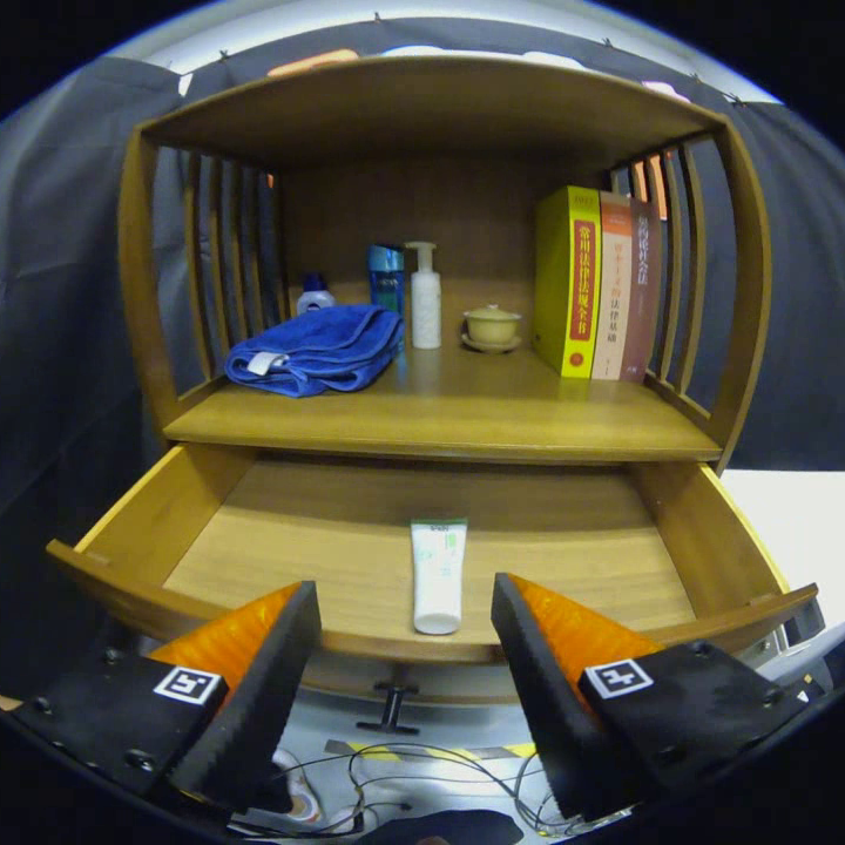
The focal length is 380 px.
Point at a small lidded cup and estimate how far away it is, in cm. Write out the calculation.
Position in the image: (492, 325)
Edge pixels: (461, 329), (519, 329)
Size in pixels = 519 − 461 = 58 px
Real size ≈ 8.9 cm
Distance from the camera = focal length × real size ÷ size in pixels = 380 × 8.9 ÷ 58 = 58.3 cm
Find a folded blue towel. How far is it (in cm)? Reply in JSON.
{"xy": [316, 350], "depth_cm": 41.0}
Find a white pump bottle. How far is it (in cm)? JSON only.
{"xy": [424, 296], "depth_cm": 56.6}
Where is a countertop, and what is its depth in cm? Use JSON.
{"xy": [454, 417], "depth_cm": 35.9}
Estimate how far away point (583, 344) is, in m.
0.44
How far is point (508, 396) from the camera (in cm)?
40.8
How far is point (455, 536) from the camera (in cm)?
35.0
